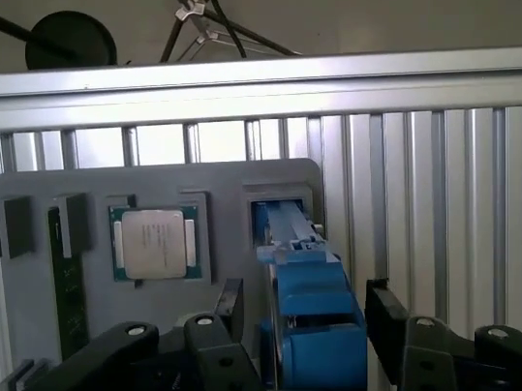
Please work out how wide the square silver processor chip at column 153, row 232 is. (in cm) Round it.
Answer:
4 centimetres.
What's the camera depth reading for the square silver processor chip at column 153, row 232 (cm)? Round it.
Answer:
23 centimetres.
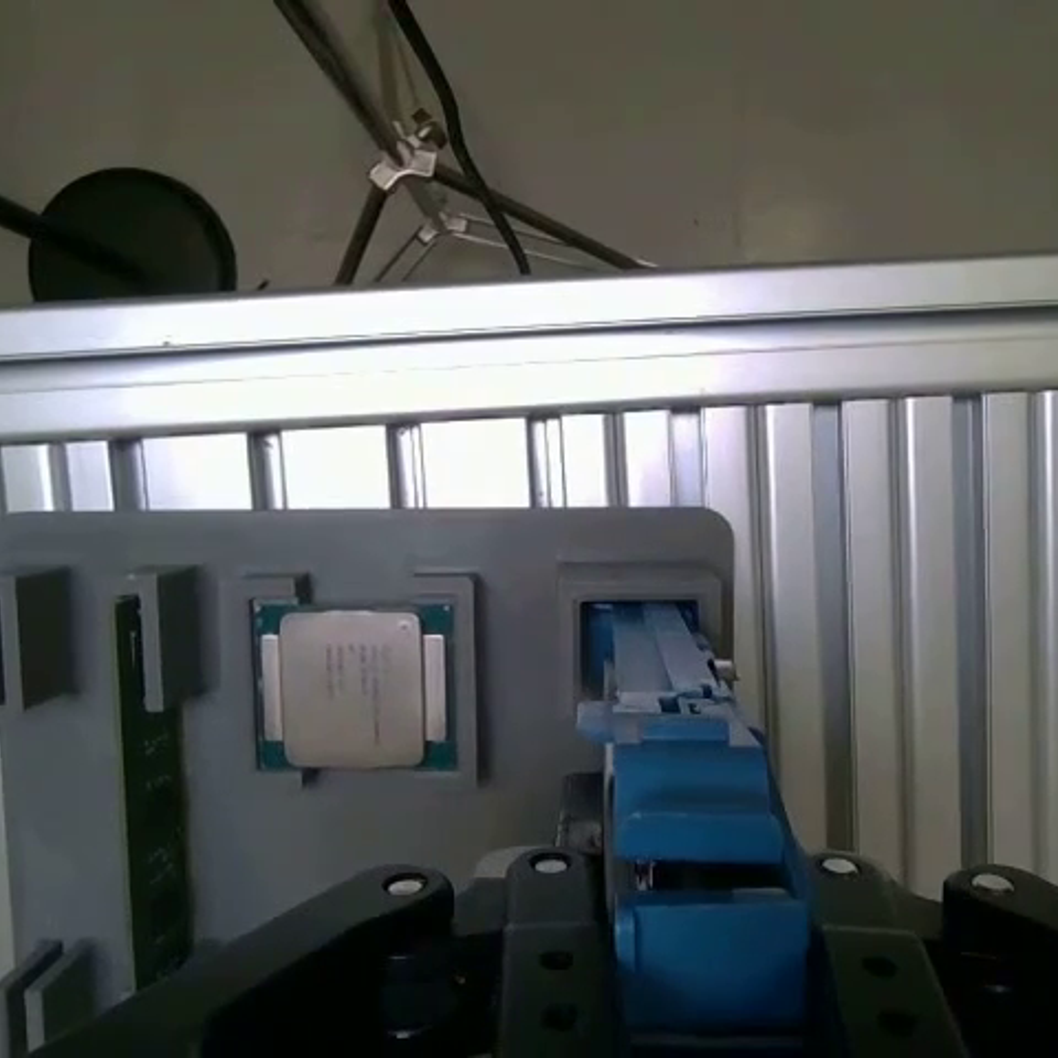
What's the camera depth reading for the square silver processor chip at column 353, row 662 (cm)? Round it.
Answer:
23 centimetres.
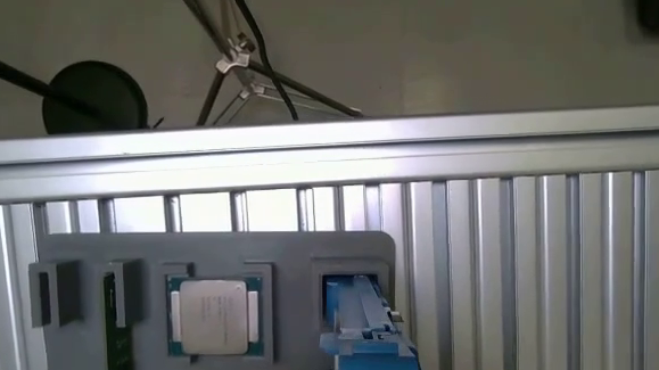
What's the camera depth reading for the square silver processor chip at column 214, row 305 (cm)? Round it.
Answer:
25 centimetres.
